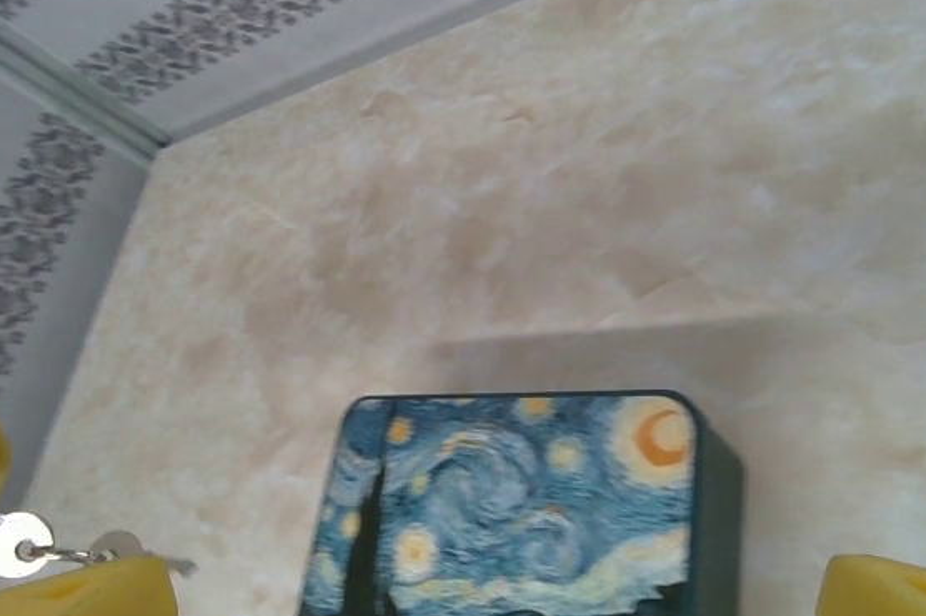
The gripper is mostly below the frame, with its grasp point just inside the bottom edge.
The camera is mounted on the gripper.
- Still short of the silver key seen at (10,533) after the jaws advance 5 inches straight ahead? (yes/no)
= no
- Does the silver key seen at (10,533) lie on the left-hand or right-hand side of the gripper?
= left
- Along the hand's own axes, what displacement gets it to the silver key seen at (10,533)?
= 4.8 inches left / 1.7 inches down / 2.3 inches forward
